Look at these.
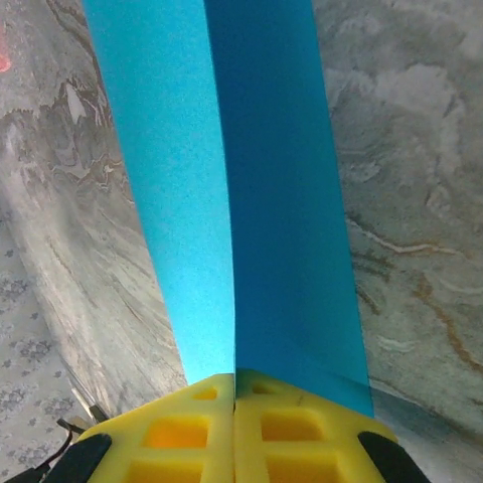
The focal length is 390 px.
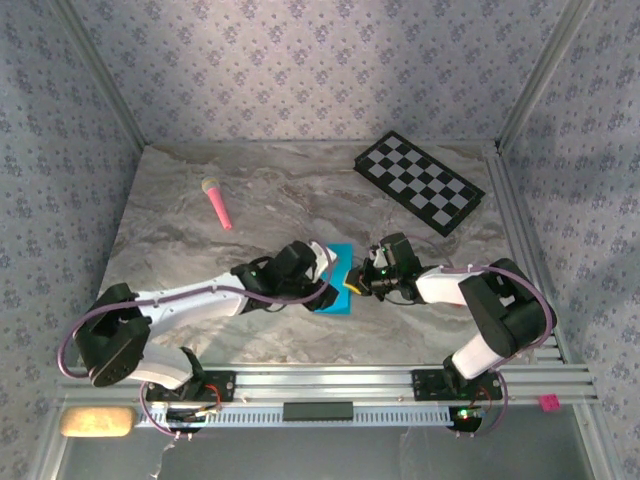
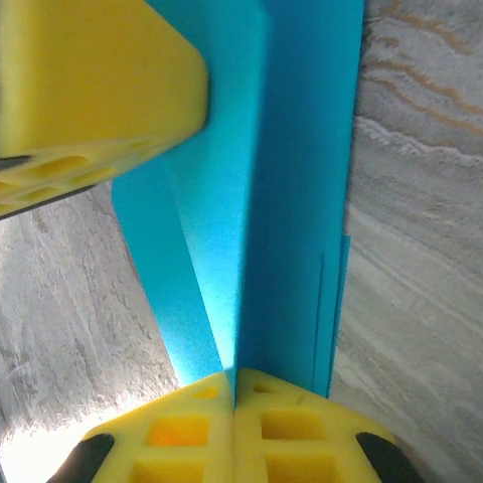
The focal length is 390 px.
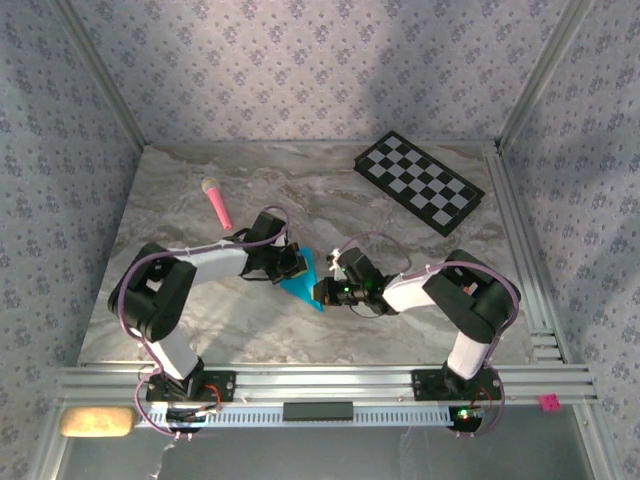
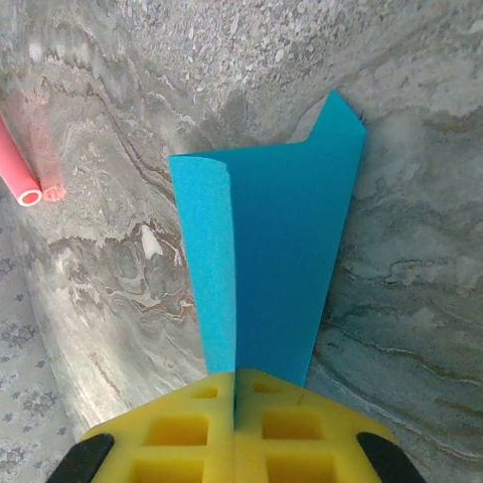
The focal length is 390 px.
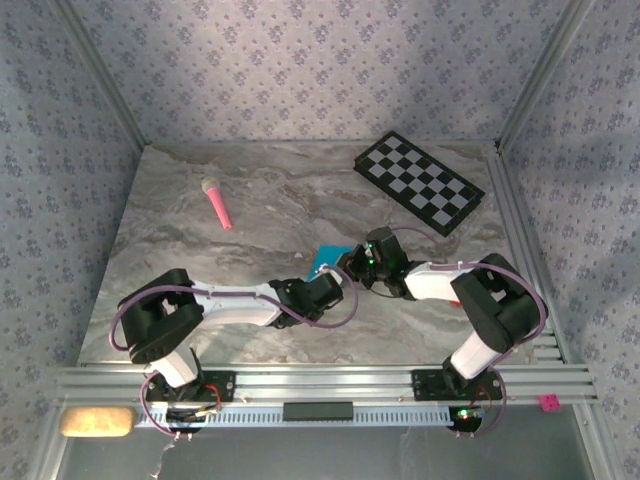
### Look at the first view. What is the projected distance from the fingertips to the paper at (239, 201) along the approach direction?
0.8 cm.

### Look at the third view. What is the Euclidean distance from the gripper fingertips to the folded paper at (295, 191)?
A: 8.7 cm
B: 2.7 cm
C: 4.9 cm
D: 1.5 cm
C: 4.9 cm

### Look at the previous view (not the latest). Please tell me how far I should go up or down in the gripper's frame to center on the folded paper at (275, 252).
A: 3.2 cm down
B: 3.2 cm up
B: 3.2 cm up

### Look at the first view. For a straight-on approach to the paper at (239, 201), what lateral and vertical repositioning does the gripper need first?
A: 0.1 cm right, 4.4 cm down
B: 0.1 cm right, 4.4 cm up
B: 0.1 cm right, 4.4 cm up

